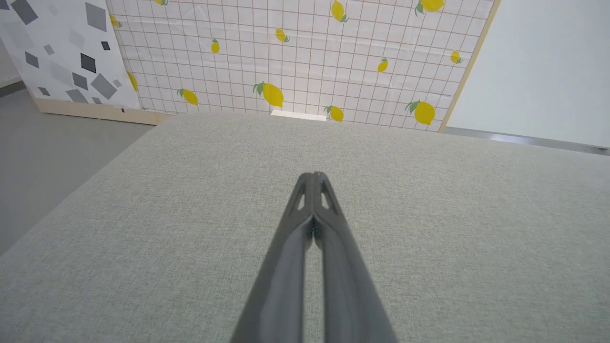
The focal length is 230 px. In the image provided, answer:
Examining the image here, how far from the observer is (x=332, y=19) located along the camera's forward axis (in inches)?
29.23

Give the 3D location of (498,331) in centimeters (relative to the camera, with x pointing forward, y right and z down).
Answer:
(15.1, 13.4, 11.6)

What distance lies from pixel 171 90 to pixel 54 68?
506mm

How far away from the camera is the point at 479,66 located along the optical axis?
3.076 ft

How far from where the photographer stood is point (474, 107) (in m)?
1.042

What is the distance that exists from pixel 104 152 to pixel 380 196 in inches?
41.90

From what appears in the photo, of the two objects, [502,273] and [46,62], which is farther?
[46,62]

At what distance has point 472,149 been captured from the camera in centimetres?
36.2

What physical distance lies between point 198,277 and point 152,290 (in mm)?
32

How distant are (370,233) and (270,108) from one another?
80.5 centimetres

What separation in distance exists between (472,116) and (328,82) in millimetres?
725

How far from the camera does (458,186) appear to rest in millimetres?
277

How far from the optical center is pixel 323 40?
2.562ft

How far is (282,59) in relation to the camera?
829 mm

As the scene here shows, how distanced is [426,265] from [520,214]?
0.147 meters

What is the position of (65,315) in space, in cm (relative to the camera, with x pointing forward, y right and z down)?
(15.0, -16.5, 10.6)

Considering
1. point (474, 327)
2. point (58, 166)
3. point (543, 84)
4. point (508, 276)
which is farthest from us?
point (543, 84)

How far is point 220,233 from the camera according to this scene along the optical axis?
0.208 m

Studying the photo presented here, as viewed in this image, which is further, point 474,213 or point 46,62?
point 46,62

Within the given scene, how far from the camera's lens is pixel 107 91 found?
0.954m

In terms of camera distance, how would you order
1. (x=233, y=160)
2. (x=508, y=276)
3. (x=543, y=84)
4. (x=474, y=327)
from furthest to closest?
(x=543, y=84) > (x=233, y=160) > (x=508, y=276) > (x=474, y=327)

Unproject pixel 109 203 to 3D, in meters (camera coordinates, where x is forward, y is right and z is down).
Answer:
(0.237, -0.201, 0.042)

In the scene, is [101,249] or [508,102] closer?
[101,249]
